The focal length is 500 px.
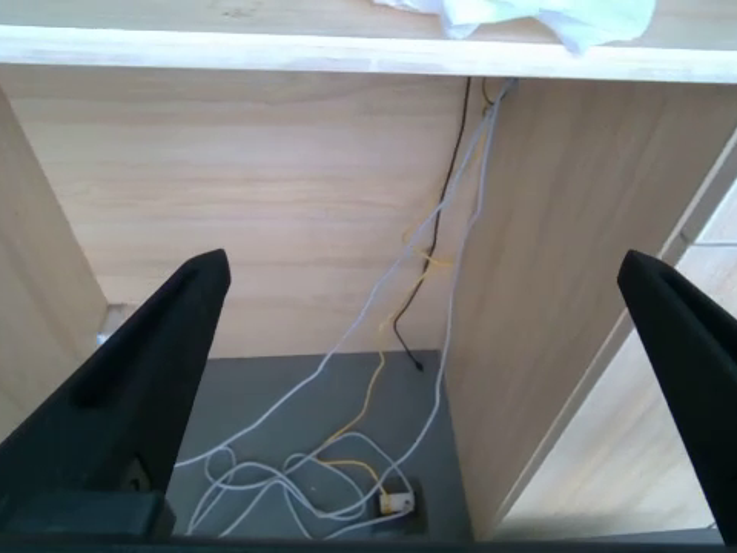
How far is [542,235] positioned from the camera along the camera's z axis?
0.63 metres

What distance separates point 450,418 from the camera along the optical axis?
1100 millimetres

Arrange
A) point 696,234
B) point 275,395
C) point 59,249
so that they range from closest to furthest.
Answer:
point 696,234 → point 59,249 → point 275,395

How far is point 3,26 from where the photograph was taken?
0.27 meters

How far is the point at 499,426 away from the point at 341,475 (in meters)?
0.39

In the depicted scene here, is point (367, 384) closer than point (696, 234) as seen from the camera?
No

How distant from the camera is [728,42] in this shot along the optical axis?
294 millimetres

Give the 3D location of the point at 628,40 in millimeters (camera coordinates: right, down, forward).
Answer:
(142, -129, 276)

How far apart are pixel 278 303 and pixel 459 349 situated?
0.39 m

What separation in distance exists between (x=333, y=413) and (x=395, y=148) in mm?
586

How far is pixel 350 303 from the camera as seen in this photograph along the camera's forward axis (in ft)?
3.55

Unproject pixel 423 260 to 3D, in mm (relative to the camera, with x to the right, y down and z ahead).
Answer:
(103, -28, 1000)

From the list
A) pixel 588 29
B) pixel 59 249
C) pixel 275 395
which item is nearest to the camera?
pixel 588 29

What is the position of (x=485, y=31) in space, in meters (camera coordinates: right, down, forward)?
(0.063, -0.132, 0.277)

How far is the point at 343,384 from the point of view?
1141mm

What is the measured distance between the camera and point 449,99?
2.515ft

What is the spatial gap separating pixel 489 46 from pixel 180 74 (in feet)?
1.92

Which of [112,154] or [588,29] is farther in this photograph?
[112,154]

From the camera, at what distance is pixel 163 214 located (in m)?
0.90

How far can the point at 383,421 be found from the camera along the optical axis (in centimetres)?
109.1

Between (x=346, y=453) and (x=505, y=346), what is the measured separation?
0.46 metres

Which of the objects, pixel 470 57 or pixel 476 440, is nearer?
pixel 470 57

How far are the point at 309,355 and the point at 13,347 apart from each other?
0.58 m
